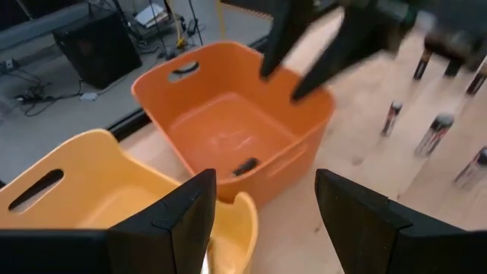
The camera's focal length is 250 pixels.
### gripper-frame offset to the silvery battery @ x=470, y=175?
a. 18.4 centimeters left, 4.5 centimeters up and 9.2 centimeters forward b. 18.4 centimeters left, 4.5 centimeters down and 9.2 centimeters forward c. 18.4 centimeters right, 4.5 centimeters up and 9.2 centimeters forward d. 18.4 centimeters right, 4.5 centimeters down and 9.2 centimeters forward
d

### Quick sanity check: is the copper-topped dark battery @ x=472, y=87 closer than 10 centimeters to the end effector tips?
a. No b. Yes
a

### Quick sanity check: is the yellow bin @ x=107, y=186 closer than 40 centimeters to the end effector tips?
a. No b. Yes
b

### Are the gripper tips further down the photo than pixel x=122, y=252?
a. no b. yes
a

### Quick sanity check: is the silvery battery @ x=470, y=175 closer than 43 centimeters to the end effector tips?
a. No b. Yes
b

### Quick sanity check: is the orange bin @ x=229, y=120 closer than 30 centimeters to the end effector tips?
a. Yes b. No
a

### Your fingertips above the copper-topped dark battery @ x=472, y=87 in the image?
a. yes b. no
b

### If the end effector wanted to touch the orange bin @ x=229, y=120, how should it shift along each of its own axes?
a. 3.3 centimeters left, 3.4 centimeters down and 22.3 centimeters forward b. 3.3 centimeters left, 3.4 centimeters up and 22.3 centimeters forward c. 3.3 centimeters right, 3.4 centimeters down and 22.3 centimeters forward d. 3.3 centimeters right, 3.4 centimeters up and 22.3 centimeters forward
a

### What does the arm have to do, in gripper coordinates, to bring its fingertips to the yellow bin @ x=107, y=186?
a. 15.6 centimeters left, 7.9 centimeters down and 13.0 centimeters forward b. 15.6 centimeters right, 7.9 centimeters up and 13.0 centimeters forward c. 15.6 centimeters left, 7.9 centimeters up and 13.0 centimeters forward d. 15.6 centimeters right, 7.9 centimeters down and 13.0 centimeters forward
a

